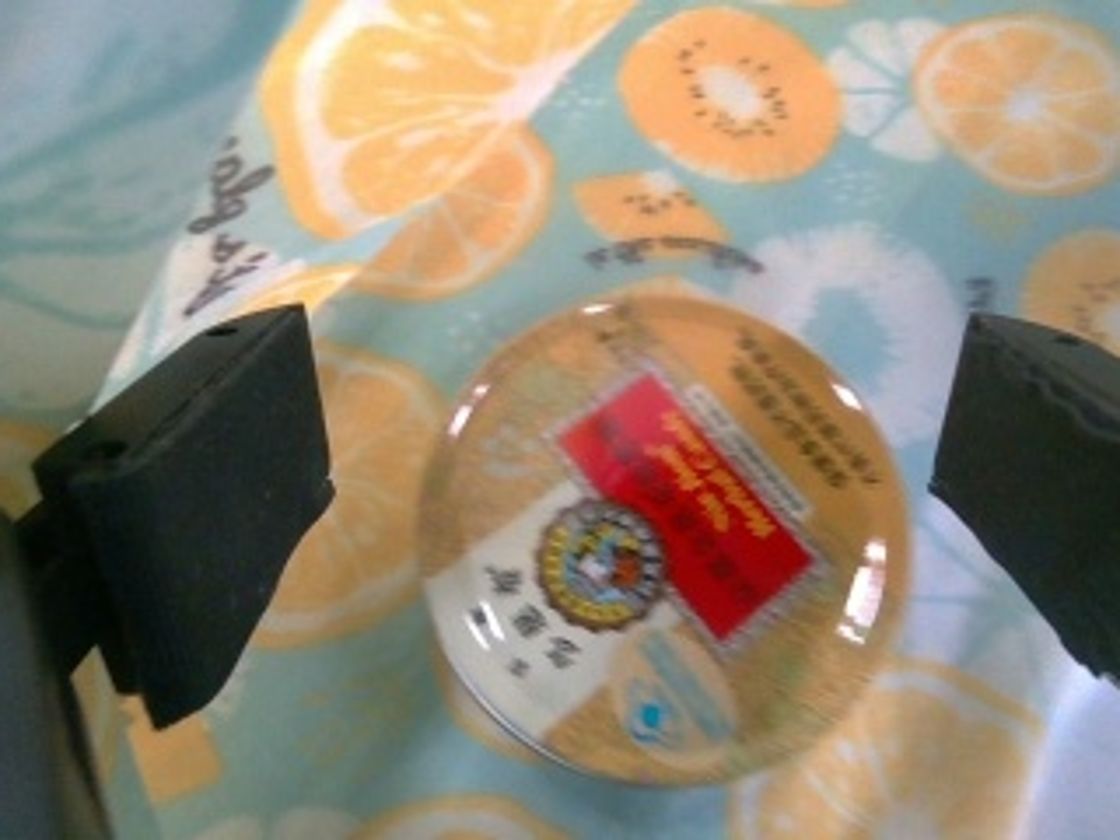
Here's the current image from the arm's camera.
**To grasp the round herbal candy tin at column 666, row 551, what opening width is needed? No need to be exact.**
About 7 centimeters

